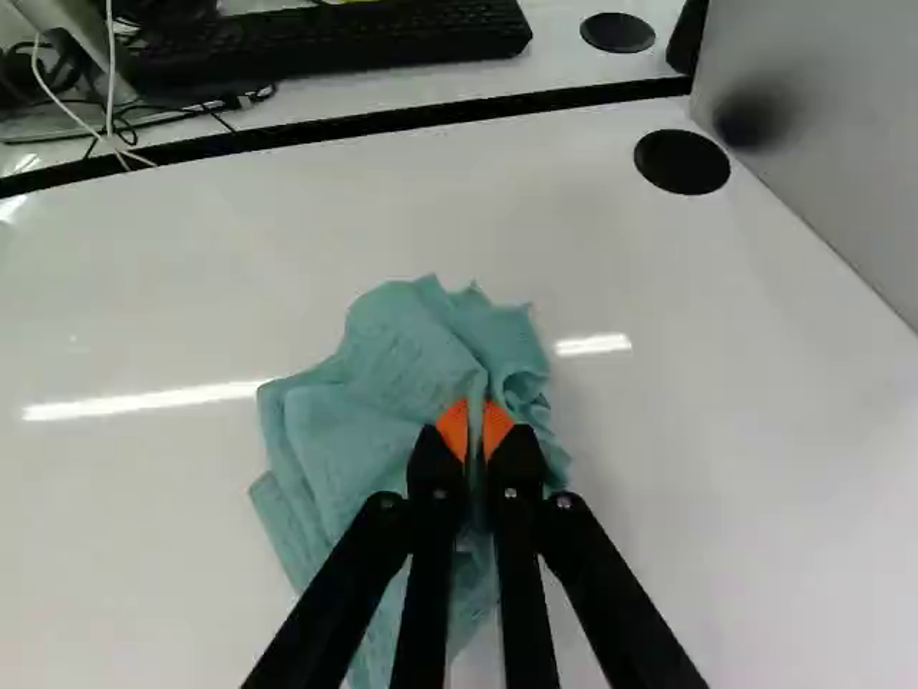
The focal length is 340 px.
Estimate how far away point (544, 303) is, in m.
0.27
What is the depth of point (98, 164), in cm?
35.0
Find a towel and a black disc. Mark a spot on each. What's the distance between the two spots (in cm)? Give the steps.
Towel: pixel (379, 408), depth ≈ 19.3 cm
Black disc: pixel (682, 162), depth ≈ 32.5 cm
Difference across the image ≈ 33.2 cm
Depth difference = 32.5 − 19.3 = 13.2 cm
Distance = √(difference across the image² + depth difference²) = √(33.2² + 13.2²) = 35.7 cm
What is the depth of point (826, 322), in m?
0.26
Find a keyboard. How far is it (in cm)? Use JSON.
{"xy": [330, 39], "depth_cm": 36.2}
